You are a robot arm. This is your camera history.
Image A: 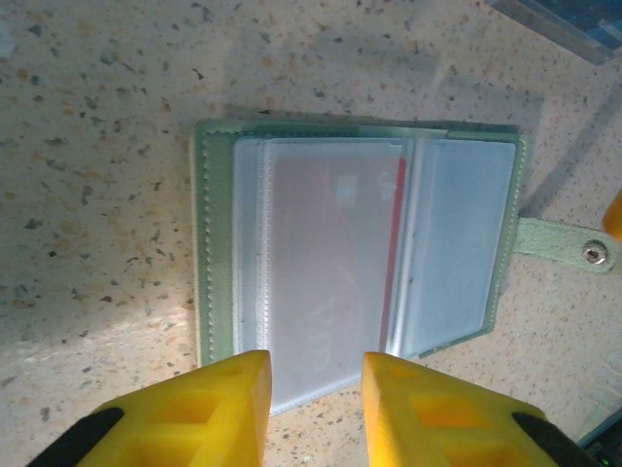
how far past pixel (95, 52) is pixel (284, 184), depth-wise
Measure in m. 0.024m
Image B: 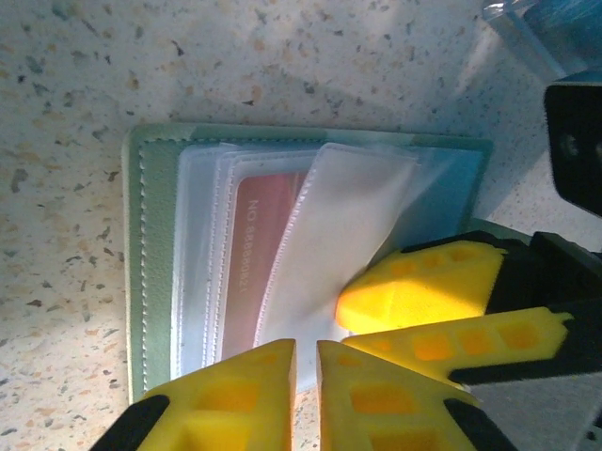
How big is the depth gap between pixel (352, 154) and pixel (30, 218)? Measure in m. 0.042m
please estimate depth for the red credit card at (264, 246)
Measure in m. 0.115m
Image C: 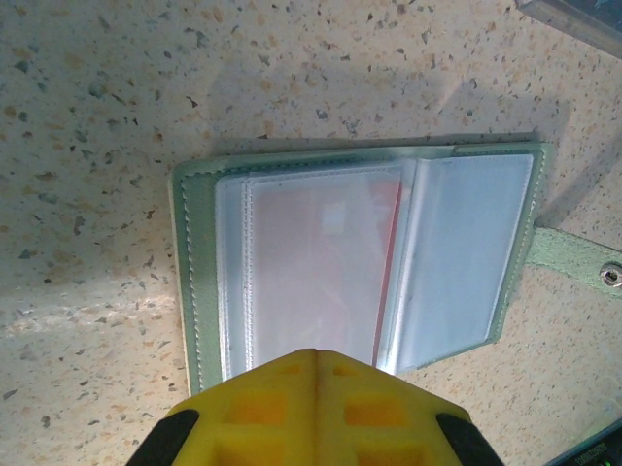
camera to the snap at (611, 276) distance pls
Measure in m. 0.168m
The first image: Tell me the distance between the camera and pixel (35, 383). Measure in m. 0.100m
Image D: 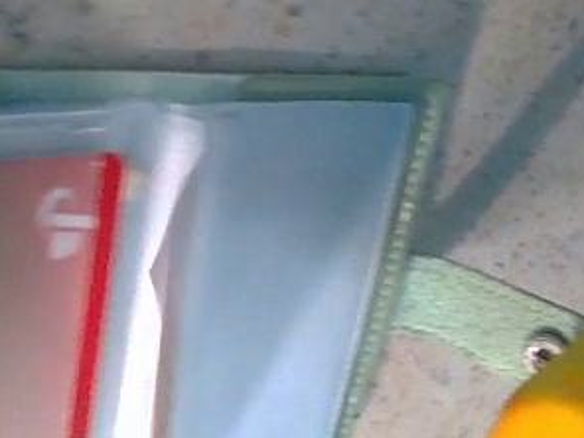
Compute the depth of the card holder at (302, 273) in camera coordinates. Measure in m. 0.149m
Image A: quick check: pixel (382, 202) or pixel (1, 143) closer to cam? Pixel (1, 143)
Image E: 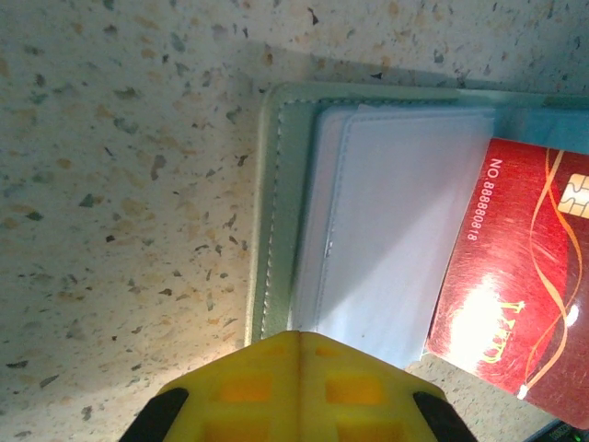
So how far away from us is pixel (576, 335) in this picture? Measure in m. 0.100m
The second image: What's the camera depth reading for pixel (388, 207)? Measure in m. 0.141m
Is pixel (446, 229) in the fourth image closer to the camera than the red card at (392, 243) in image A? Nope
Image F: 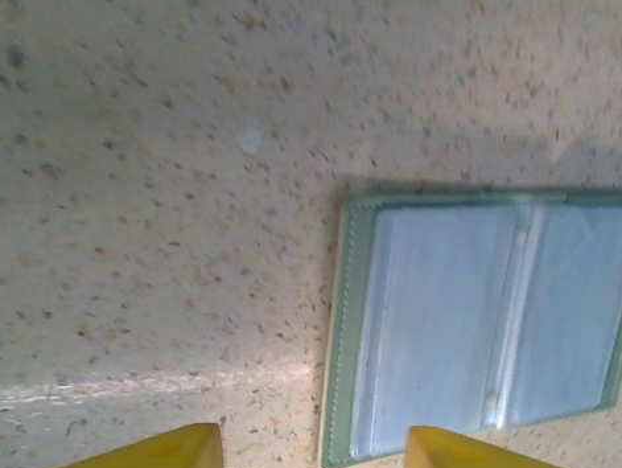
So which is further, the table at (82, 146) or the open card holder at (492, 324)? The open card holder
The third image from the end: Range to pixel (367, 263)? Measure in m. 0.165m
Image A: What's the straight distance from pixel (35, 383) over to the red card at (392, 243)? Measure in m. 0.119m
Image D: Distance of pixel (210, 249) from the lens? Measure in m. 0.126m
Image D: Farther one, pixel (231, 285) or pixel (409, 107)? Pixel (409, 107)
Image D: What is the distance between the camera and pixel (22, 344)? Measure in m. 0.102m
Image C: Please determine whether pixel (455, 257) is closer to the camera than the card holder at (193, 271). Nope
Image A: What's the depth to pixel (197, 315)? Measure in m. 0.115m
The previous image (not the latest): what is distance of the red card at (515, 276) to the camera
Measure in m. 0.107m
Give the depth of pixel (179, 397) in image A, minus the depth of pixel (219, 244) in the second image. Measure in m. -0.036m
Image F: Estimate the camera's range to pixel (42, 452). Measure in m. 0.152m
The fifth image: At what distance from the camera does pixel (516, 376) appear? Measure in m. 0.112m
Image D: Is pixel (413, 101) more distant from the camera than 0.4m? Nope
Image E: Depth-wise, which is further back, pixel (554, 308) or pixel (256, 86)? Pixel (554, 308)
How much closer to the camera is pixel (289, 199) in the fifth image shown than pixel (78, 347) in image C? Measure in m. 0.026m
